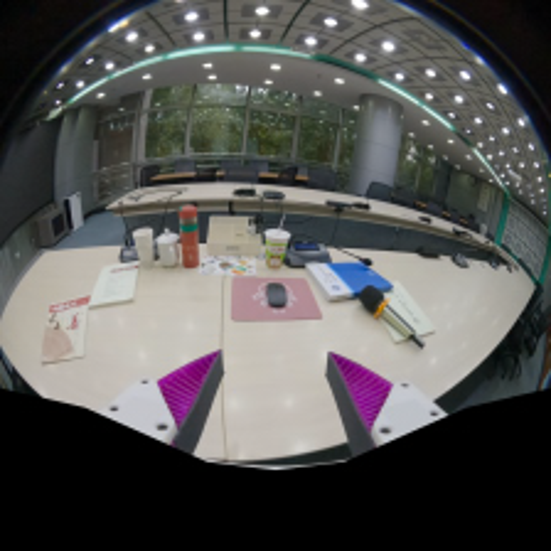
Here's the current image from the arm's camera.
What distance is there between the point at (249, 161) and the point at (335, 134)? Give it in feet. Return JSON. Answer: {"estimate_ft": 8.3}
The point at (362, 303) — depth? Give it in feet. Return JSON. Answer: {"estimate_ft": 2.1}
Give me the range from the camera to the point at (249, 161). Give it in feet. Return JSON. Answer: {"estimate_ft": 15.8}
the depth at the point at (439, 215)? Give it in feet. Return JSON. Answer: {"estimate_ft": 10.5}
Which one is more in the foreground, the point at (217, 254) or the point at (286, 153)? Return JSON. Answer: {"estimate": "point at (217, 254)"}
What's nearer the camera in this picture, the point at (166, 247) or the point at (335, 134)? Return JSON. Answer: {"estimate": "point at (166, 247)"}
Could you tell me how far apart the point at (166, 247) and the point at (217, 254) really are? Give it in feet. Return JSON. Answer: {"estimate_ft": 0.7}
